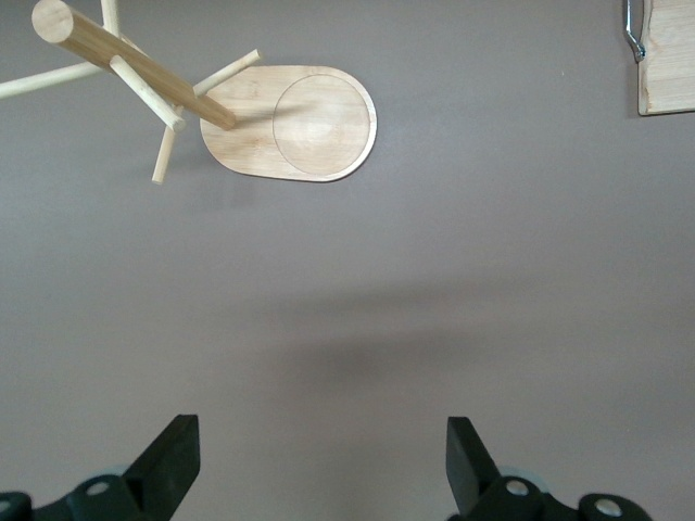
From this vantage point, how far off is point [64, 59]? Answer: 528 millimetres.
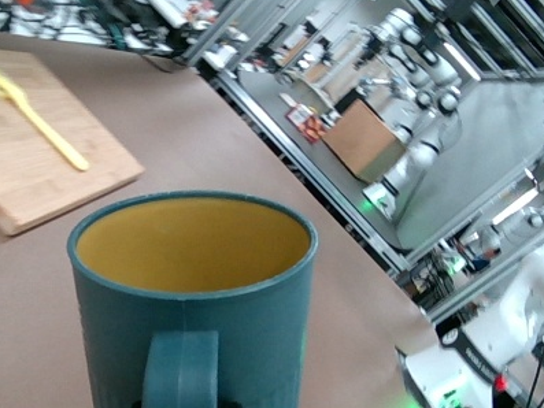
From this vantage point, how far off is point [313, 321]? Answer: 914 millimetres.
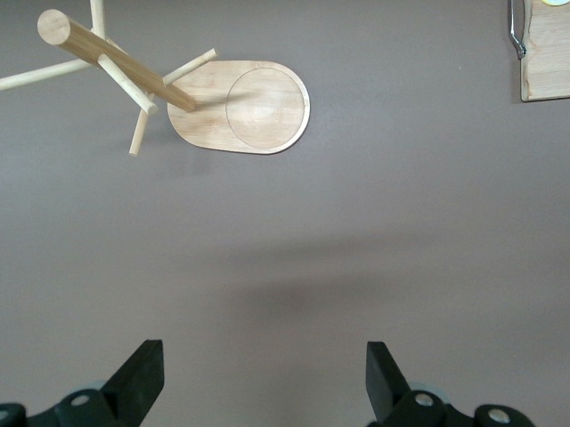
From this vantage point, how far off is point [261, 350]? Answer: 585 millimetres.
